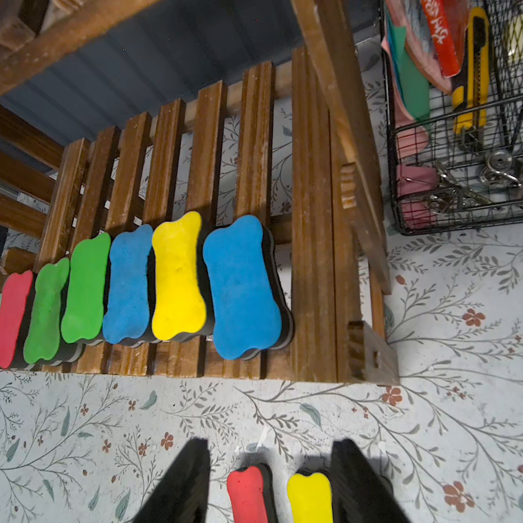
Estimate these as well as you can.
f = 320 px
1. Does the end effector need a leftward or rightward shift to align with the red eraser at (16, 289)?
left
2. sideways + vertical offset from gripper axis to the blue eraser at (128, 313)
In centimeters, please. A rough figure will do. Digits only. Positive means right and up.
-9, -2
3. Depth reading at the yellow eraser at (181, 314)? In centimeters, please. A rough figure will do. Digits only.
18
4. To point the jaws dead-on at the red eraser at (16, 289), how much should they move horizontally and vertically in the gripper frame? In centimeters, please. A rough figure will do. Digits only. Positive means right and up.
-21, -4
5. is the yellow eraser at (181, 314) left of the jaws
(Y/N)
Y.
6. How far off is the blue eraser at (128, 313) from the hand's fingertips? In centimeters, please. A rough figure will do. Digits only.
14
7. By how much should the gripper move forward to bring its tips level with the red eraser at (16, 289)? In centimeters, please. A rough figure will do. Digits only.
16
